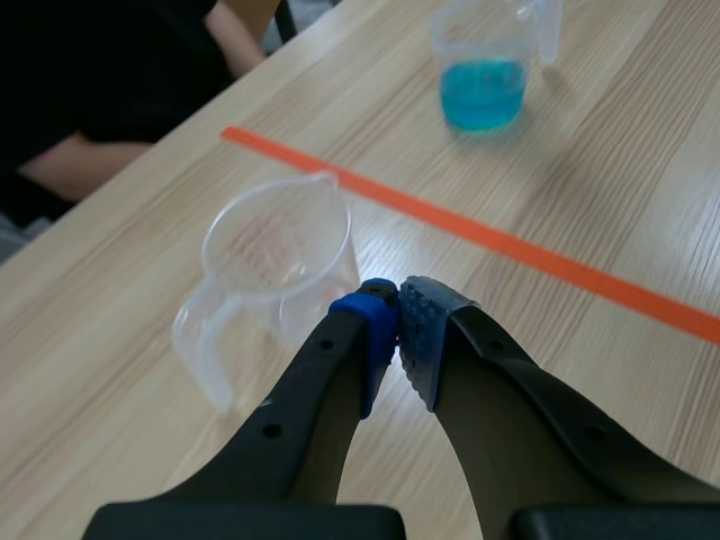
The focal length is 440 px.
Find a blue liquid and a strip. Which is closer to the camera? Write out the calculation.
Blue liquid: at (480, 92), depth ≈ 37.5 cm
Strip: at (666, 309), depth ≈ 28.4 cm
Compare the depths: 28.4 < 37.5
Answer: strip
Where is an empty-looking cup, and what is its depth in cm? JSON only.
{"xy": [278, 253], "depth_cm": 35.4}
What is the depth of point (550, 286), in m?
0.31
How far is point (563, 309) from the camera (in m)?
0.30
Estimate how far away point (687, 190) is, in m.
0.34
